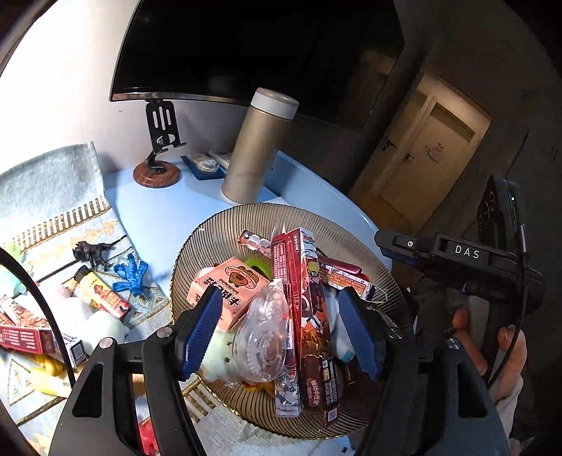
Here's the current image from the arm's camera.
From the viewpoint, the dark monitor at column 246, row 49 is farther than the lighter at column 102, row 291 by approximately 6.9 cm.
The estimated depth of the spot at pixel column 282, row 141 from the camera is 32.6 cm.
The tan thermos at column 258, row 147 appears at a camera distance of 31.0 cm.
Given the spot at pixel column 205, row 348 and the phone stand at column 158, row 165, the farther one from the lens is the phone stand at column 158, row 165.
In camera coordinates, the spot at pixel column 388, row 280 has a depth of 26.7 cm.
The distance from the camera to the spot at pixel column 289, row 417 is 12.1 cm.
The distance between the lens and the spot at pixel column 249, row 334 is 13.0 cm.
